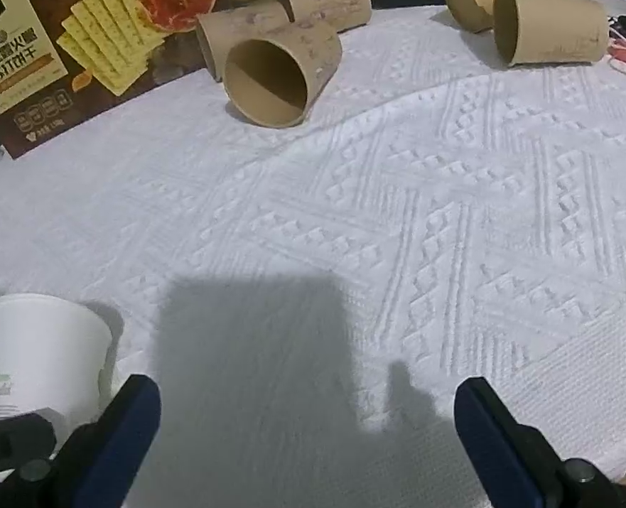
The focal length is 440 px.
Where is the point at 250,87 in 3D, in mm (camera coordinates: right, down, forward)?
(-50, -136, 334)

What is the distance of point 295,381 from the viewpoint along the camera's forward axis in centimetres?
18.8

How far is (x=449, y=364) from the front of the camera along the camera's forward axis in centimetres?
17.4

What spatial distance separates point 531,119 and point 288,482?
10.40 inches

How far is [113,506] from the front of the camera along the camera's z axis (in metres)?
0.075

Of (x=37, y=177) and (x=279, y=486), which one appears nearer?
(x=279, y=486)

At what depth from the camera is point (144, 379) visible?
4.24 inches

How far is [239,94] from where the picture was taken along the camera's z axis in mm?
327

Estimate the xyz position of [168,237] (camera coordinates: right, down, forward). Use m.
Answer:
(-0.094, -0.011, 0.273)

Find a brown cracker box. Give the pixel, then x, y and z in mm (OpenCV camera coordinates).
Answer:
(71, 19), at (-258, -254, 367)

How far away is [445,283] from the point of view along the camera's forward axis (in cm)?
20.0

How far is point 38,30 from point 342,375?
18.38 inches

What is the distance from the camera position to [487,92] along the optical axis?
29.1 centimetres

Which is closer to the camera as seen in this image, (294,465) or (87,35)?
(294,465)

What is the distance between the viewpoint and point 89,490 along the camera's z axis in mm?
68

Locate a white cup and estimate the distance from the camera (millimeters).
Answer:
(42,360), 160 millimeters

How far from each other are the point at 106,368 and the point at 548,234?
24.7 cm

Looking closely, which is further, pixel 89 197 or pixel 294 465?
pixel 89 197

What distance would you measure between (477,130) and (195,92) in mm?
284
